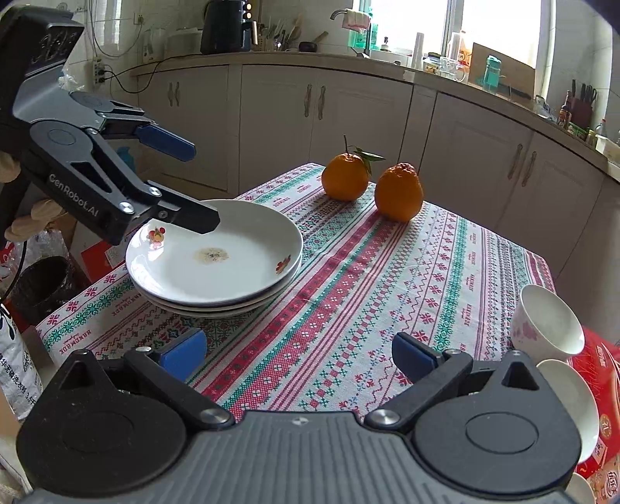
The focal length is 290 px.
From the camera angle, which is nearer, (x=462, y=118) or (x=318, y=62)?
(x=462, y=118)

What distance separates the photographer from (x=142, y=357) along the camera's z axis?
84mm

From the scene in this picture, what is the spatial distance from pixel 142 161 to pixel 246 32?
3.502ft

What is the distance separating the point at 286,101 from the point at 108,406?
49.30 inches

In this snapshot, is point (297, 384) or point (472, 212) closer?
point (297, 384)

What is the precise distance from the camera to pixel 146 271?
269mm

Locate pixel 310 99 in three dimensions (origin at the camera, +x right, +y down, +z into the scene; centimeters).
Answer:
(4.1, -66.7, 102.5)

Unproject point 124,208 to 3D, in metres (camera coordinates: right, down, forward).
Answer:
(-0.073, -0.024, 0.102)

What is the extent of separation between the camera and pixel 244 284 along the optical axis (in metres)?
0.293

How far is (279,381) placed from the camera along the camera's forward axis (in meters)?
0.219

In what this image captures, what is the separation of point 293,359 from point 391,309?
0.402 ft

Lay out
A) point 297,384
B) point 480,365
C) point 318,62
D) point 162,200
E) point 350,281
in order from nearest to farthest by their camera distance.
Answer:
point 480,365, point 162,200, point 297,384, point 350,281, point 318,62

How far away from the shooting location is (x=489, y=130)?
0.768 meters

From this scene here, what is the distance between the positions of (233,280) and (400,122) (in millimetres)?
937

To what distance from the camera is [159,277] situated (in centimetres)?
27.8

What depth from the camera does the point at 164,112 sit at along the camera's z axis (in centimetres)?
138.8

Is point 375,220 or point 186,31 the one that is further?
point 186,31

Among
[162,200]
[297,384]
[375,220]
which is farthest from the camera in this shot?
[375,220]

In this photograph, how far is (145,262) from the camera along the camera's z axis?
27.6 centimetres

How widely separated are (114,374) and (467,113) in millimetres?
1111

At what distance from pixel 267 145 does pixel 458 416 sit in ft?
4.357

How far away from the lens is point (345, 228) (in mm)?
412

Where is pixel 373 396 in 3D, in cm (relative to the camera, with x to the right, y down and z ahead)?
(6.0, 10.6, 21.5)
